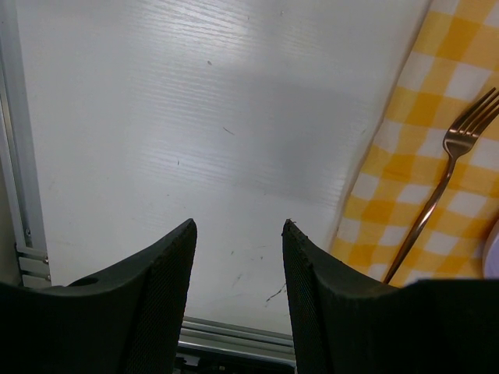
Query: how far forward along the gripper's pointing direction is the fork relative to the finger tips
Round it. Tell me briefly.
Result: 12 centimetres from the fingertips.
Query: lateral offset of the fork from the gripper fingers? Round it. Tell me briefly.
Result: Should be 18 centimetres right.
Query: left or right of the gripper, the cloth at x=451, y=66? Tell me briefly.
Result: Should be right.
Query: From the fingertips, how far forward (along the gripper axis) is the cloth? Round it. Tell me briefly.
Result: The cloth is 13 centimetres ahead.
